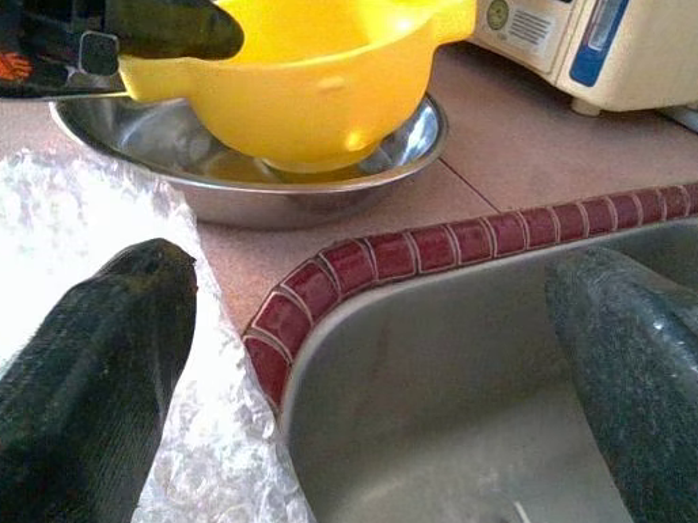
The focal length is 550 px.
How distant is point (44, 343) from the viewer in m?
0.06

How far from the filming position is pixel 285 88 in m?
0.19

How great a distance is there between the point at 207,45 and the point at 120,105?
57 millimetres

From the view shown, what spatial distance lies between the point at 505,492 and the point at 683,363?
27.3 cm

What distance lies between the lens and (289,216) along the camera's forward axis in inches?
7.81

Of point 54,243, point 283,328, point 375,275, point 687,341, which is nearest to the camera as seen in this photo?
point 687,341

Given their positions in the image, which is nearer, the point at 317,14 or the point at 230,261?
the point at 230,261

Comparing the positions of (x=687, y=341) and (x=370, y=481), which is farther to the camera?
(x=370, y=481)

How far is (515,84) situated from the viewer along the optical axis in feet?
1.23

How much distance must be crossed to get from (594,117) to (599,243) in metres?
0.13

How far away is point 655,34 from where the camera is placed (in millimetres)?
283

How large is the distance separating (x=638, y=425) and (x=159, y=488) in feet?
0.28

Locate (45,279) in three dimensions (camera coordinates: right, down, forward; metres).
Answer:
(-0.076, 0.004, 0.135)

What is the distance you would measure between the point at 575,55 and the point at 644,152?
71 mm

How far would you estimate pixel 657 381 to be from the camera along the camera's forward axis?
6.7cm

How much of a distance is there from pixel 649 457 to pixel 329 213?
0.15 metres

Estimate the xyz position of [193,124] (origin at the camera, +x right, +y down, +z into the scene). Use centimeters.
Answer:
(-7.3, -6.5, 25.2)

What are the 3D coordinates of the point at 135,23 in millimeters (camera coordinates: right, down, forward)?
(-71, -78, 175)

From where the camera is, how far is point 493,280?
23.9cm

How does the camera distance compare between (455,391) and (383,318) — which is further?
(455,391)

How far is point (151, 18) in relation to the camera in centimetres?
18.0

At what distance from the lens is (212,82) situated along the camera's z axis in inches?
7.54

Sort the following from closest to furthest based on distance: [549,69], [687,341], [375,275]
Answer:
[687,341] → [375,275] → [549,69]
